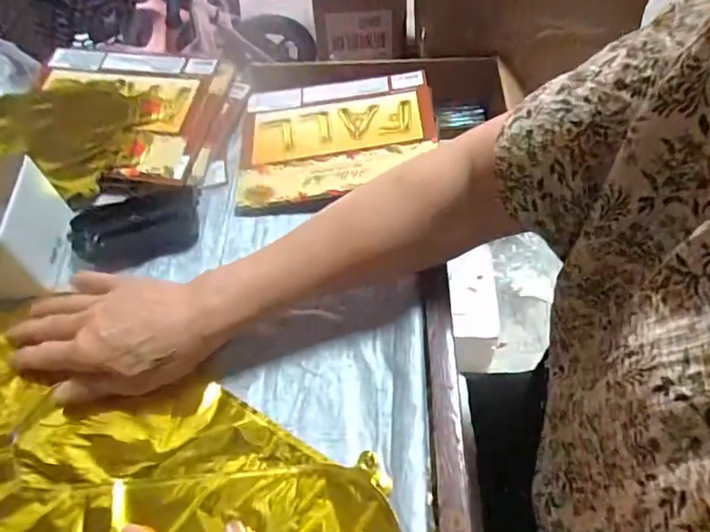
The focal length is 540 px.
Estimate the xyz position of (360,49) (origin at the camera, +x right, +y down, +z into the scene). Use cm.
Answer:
(1.7, -61.6, 152.0)

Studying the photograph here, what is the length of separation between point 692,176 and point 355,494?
0.27 m

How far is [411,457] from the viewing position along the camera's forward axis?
35.9cm

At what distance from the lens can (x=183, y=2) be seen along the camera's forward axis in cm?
140.2

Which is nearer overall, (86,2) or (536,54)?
(86,2)

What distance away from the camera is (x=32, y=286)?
1.491 feet

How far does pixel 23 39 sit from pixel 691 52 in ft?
3.52

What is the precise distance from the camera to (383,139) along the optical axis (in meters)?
0.52

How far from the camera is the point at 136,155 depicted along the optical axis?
0.52m

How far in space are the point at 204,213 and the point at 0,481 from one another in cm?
25.5

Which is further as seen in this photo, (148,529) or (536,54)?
(536,54)

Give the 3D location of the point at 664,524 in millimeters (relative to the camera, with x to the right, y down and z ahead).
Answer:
(136, 113, 231)

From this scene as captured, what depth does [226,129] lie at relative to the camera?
556 millimetres

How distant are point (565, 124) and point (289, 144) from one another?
30.2cm

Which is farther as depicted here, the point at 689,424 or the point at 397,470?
the point at 397,470

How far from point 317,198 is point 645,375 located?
1.046ft

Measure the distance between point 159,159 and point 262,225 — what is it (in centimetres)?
12.4

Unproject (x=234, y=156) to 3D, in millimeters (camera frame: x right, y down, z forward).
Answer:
(-120, -109, 537)

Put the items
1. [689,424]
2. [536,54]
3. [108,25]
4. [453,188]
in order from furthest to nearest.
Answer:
[536,54] → [108,25] → [453,188] → [689,424]

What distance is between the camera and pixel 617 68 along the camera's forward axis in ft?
0.89

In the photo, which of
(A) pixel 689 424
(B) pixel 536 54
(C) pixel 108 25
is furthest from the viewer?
(B) pixel 536 54

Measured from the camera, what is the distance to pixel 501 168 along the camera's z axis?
1.105 feet

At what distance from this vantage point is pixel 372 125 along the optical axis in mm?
530
